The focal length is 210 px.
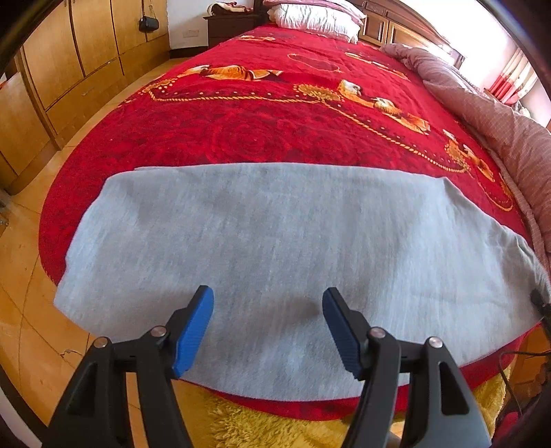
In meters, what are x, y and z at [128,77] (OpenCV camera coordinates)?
(-1.219, -1.386, 1.164)

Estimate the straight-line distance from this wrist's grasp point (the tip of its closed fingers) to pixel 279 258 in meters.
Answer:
0.02

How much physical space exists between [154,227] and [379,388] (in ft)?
0.52

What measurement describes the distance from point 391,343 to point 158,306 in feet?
0.42

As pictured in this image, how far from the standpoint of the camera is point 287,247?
13.9 cm

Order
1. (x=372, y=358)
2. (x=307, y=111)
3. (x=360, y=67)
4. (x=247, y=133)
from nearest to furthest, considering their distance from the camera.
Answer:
1. (x=372, y=358)
2. (x=247, y=133)
3. (x=307, y=111)
4. (x=360, y=67)

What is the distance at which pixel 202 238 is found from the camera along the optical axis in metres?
0.14

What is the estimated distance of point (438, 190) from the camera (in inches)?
7.13

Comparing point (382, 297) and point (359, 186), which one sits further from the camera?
point (359, 186)

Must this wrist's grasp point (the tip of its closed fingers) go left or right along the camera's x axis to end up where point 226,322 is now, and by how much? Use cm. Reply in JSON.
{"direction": "left", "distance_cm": 2.4}

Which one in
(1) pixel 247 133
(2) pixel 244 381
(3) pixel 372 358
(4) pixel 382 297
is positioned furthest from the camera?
(1) pixel 247 133

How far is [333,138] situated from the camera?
20.8 cm

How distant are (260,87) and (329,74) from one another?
0.21 meters

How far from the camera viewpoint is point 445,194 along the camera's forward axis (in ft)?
0.60

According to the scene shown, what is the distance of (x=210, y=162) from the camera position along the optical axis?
0.574ft

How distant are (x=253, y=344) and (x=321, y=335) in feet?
0.14

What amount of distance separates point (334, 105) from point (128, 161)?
28.4 cm

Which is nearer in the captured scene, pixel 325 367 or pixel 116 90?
pixel 325 367

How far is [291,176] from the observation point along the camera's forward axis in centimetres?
16.2

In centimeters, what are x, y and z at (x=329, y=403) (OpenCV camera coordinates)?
(4.1, 10.8, 9.9)

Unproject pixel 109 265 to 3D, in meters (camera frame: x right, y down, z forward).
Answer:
(-0.117, 0.023, 0.124)

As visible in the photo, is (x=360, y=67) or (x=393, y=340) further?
(x=360, y=67)

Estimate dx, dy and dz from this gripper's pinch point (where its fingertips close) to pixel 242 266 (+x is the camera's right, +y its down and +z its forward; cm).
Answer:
(-1.5, -1.4, 0.2)

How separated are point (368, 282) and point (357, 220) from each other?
0.05 meters

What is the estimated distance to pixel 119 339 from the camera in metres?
0.10

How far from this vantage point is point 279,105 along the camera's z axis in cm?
23.6

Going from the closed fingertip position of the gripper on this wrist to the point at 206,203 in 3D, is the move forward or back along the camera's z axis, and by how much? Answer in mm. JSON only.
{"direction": "forward", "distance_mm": 20}
